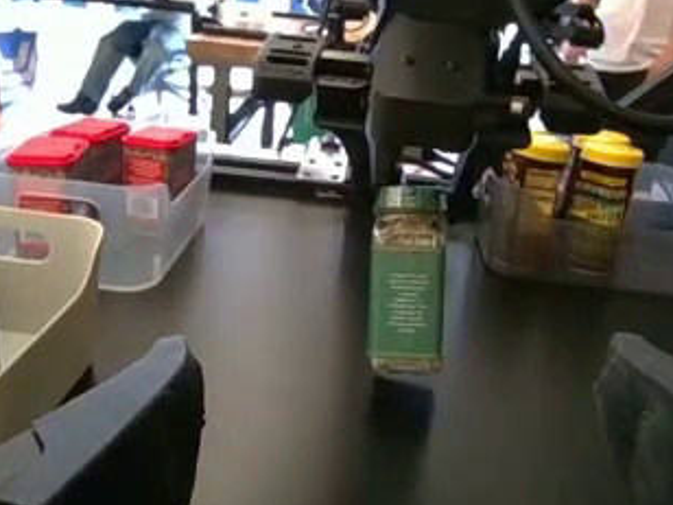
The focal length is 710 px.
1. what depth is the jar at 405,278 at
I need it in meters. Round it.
0.39
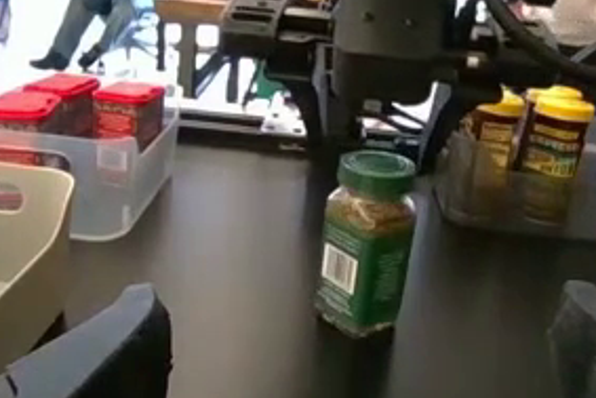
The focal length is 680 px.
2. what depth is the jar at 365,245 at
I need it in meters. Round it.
0.40
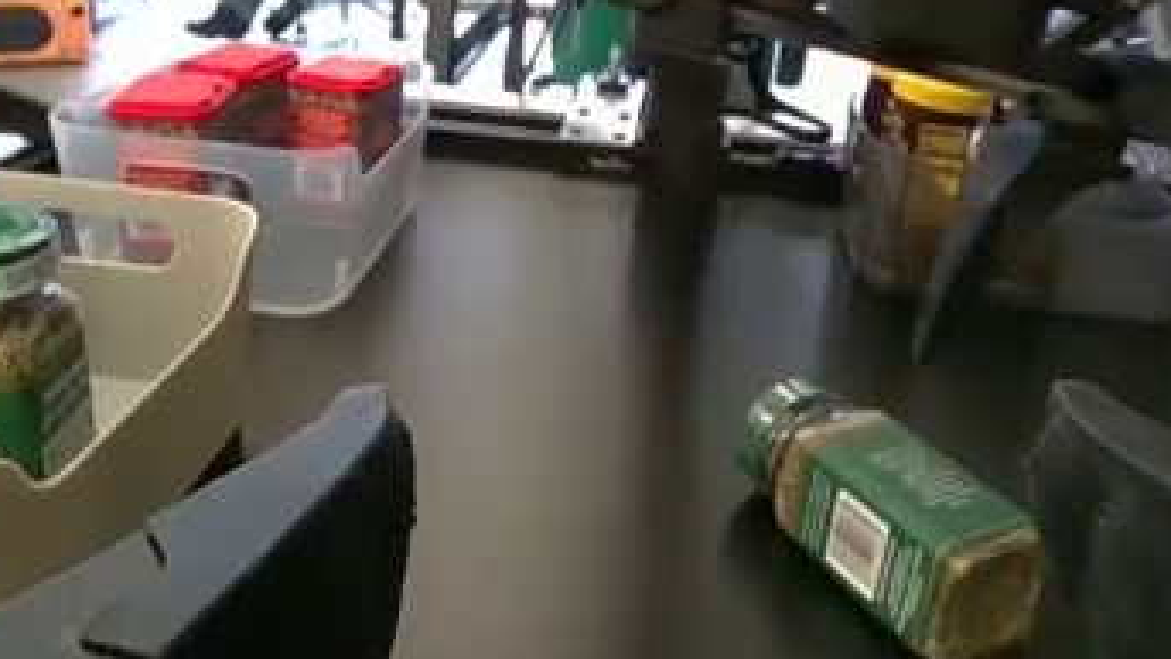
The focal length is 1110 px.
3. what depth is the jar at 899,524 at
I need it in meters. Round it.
0.34
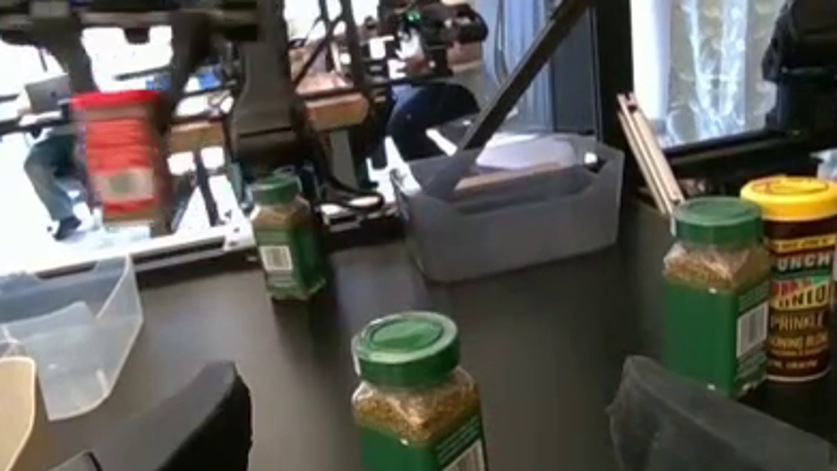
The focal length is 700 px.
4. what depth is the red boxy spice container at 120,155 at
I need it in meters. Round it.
0.42
